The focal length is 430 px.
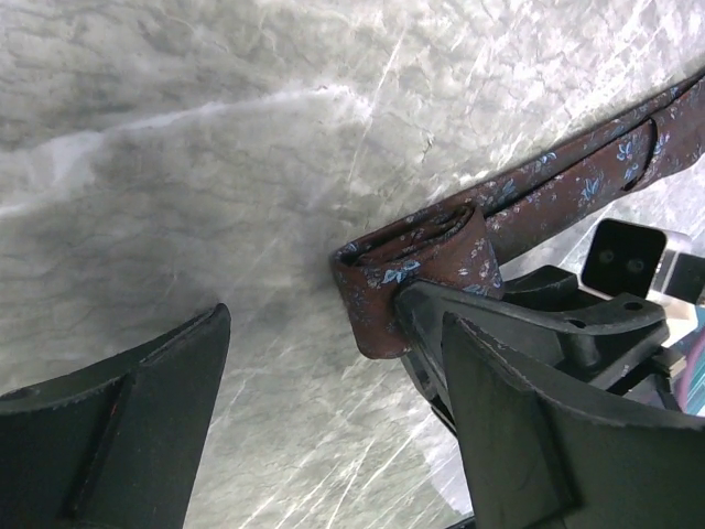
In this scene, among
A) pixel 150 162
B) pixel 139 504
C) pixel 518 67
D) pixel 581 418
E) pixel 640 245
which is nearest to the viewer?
pixel 581 418

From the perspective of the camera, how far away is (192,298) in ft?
0.466

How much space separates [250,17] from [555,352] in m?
0.166

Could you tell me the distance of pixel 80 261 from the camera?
0.116 metres

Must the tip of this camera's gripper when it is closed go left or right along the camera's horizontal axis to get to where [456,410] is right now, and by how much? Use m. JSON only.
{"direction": "right", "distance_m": 0.037}

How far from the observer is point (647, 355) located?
183mm

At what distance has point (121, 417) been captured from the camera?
81 millimetres

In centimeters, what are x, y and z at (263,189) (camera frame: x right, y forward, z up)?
(-2.8, 13.8, 2.5)

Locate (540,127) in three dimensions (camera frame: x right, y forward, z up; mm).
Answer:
(92, 209, 68)

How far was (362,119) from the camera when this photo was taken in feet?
0.484

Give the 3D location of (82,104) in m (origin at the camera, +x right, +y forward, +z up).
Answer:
(-0.063, 0.100, 0.038)

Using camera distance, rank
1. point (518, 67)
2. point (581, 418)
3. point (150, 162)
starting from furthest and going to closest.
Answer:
point (518, 67) → point (150, 162) → point (581, 418)

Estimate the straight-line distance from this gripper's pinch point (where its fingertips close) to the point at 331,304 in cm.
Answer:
3.3

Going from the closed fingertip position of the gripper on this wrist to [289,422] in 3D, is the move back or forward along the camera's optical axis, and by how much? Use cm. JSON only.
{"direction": "forward", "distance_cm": 5.5}

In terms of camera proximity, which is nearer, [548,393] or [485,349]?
[548,393]

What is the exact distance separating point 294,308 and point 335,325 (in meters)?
0.026

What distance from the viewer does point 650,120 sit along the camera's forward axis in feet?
0.813

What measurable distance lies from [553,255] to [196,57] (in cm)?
25.1

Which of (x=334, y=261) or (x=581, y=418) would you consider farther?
(x=334, y=261)

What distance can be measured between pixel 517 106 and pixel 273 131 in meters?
0.119

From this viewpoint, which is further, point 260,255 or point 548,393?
point 260,255

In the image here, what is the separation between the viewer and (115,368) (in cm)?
9.1

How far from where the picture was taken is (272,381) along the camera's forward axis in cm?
18.4

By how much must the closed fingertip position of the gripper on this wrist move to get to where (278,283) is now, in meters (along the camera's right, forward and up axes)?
(-0.021, 0.011, 0.012)

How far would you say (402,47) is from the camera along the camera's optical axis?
143 mm

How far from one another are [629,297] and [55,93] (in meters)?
0.223

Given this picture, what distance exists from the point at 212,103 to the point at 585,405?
11.2 cm
